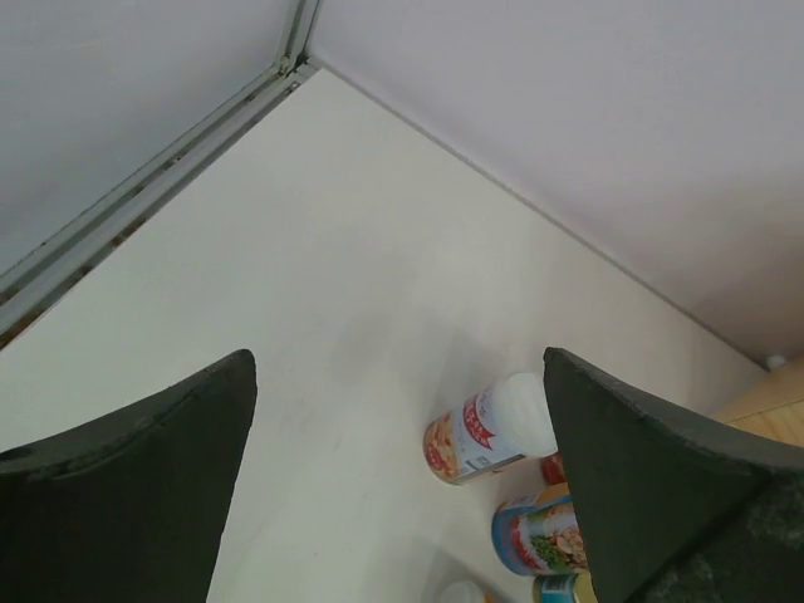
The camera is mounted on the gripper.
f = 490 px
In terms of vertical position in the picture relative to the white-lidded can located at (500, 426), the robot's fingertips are further up.
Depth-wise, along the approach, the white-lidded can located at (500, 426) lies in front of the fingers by 7.5 cm.
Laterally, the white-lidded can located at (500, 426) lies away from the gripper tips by 7.1 cm right.
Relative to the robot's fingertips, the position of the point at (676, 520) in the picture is lower.
